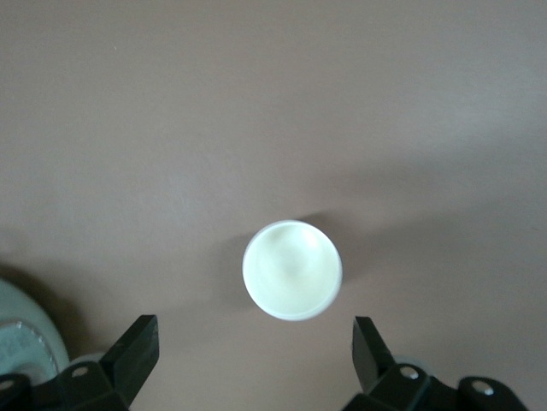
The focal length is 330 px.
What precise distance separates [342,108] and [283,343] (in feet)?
0.817

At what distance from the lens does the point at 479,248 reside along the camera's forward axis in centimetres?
33.1

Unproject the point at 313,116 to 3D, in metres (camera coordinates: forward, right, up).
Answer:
(0.331, 0.037, 0.093)

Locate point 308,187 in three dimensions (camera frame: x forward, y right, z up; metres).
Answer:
(0.336, 0.032, 0.021)

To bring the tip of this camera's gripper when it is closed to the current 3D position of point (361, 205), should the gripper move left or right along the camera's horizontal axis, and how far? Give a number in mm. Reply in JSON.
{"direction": "right", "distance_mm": 97}

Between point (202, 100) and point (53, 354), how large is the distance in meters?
0.287

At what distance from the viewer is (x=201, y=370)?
354mm

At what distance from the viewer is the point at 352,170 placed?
0.332 m

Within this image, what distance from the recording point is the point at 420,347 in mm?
340

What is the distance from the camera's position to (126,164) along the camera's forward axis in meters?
0.344

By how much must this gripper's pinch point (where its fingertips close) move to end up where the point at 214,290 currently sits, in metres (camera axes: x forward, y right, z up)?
(0.183, -0.054, -0.023)

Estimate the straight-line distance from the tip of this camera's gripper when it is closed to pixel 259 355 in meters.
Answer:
0.207

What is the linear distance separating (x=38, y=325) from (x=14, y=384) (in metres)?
0.275

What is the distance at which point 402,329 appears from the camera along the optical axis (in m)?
0.340

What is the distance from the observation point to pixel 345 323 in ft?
1.124

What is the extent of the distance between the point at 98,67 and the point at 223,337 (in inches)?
12.22

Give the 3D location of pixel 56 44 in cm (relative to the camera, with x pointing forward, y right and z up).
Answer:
(34.0, -22.7, 17.1)

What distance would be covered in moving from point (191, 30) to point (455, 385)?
45.3cm

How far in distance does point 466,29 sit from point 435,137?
0.107 metres

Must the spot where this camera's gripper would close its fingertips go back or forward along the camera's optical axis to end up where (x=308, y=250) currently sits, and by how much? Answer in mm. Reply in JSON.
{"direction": "forward", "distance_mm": 170}

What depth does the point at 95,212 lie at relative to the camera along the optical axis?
13.75 inches

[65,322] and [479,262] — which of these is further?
[65,322]

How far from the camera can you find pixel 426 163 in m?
0.328

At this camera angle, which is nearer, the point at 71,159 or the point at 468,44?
the point at 468,44
